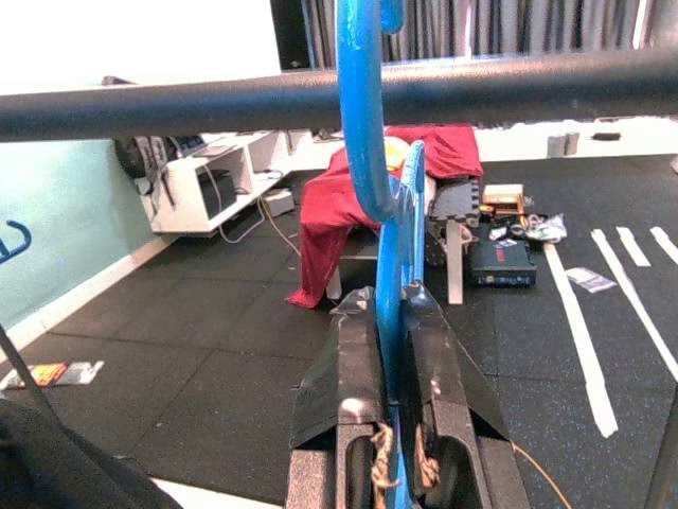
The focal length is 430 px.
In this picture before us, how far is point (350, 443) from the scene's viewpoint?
6.1 cm

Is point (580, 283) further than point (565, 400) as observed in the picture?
Yes

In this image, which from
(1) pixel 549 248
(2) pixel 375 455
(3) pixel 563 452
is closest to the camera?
(2) pixel 375 455

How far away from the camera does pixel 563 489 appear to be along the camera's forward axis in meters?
0.882

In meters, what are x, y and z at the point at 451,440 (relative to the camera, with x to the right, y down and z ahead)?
(0.016, 0.028, 0.063)

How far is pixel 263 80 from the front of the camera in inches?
6.25

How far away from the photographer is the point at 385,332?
86mm

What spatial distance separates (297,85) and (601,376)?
124.3 cm

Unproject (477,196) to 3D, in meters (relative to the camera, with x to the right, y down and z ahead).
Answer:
(0.403, -0.160, 1.260)

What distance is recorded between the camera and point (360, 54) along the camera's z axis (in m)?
0.064

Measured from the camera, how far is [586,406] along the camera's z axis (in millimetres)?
1038

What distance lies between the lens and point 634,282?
143.7 centimetres

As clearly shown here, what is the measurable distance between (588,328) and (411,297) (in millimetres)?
1403

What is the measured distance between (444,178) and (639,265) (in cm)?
80.3

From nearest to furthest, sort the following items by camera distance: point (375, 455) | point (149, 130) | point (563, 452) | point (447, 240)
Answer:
point (375, 455), point (149, 130), point (563, 452), point (447, 240)

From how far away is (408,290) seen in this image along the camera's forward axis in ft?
0.308

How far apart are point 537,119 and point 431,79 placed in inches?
1.52

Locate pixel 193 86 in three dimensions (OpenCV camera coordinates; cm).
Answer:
(-5.7, -6.4, 16.6)

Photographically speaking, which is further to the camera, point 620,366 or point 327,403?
point 620,366

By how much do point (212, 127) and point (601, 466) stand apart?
1.081 meters

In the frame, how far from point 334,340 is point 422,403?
0.062ft

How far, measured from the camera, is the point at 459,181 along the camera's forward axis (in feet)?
4.392

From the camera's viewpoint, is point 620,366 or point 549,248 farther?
point 549,248
